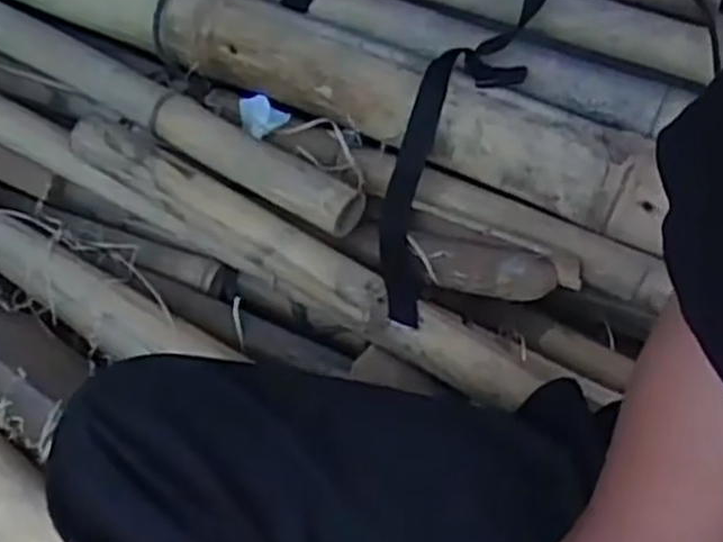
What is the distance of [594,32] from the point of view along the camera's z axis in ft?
2.15

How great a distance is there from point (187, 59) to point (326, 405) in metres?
0.43

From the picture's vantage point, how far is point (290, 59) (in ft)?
2.38

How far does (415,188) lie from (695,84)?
242 millimetres

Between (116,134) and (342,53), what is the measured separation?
0.639ft

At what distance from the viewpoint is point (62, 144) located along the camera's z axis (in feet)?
2.53

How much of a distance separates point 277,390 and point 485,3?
0.40 metres

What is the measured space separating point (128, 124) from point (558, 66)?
370 millimetres

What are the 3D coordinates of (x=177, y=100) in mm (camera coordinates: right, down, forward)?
(-153, -143, 721)

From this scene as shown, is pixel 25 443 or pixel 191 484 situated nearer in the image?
pixel 191 484

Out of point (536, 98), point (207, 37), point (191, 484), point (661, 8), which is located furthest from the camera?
point (207, 37)

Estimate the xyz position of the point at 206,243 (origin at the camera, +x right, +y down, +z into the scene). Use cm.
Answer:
(-12.8, -2.4, 72.2)

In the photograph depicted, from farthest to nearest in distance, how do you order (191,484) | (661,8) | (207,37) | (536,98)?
1. (207,37)
2. (536,98)
3. (661,8)
4. (191,484)

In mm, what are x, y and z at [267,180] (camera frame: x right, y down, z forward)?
(-75, -73, 694)

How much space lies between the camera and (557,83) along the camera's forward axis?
0.69 metres

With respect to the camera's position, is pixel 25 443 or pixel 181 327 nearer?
pixel 25 443

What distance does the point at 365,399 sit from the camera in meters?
0.50

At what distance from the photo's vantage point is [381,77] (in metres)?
0.70

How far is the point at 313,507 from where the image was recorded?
1.510 ft

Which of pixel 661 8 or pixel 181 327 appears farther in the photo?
pixel 181 327

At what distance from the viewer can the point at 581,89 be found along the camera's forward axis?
687 millimetres

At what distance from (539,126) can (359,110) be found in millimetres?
157

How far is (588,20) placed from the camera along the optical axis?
0.65 meters
